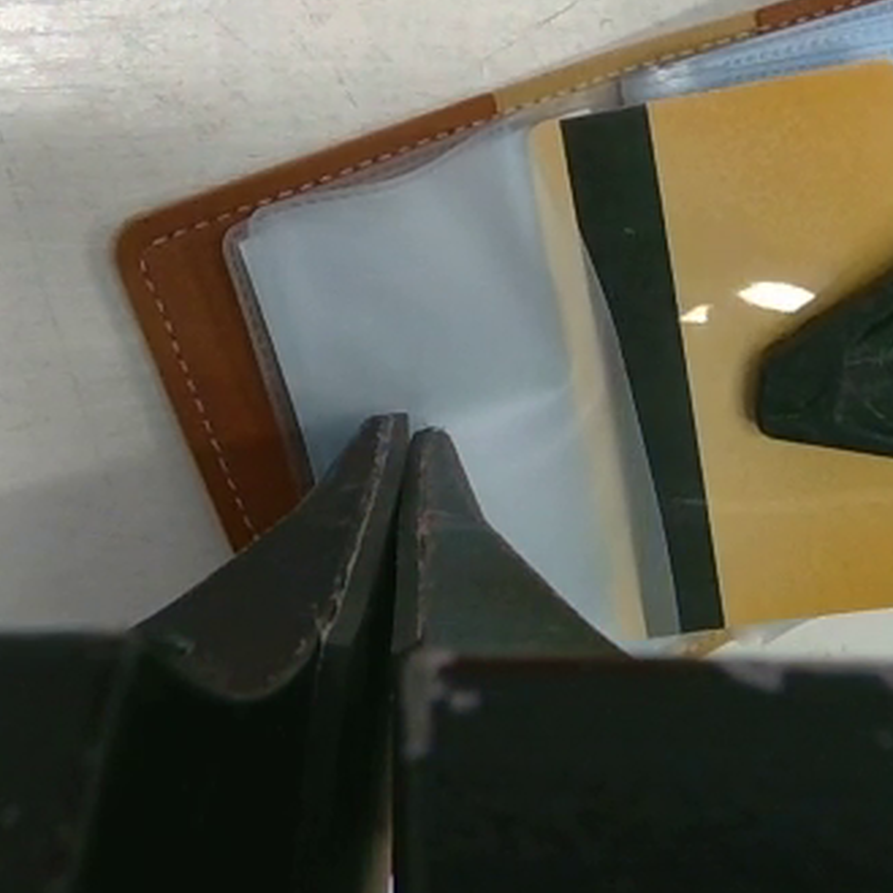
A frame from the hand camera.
Starting from the middle of the photo, should the arm slide left or right to avoid the brown folding card holder at (x=172, y=261)?
right
Pushing the brown folding card holder at (x=172, y=261) rightward: does that bring it nearer the image centre?
yes
